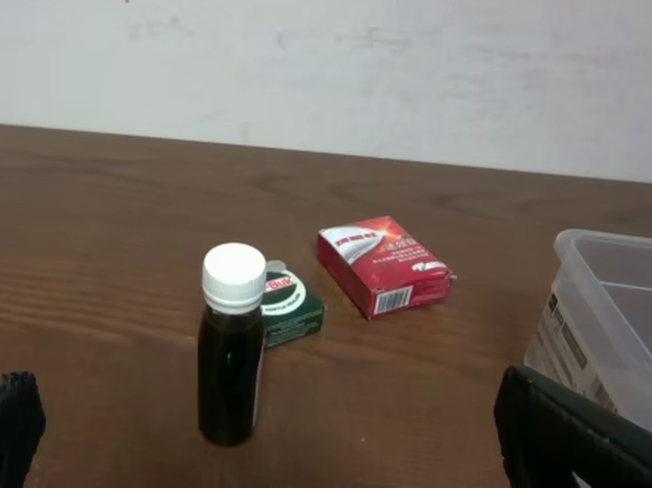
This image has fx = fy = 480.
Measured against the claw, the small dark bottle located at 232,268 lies left.
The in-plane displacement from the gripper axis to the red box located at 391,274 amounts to 9.8 cm right and 11.7 cm down.
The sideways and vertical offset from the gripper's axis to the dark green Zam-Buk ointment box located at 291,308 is 2.4 cm right and 12.2 cm down.
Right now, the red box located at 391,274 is 27.5 cm from the gripper tips.
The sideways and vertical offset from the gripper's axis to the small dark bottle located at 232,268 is 1.0 cm left and 4.1 cm down.
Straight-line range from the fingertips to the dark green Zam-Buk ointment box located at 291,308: 23.1 cm.
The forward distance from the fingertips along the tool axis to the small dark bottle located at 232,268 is 11.3 cm.
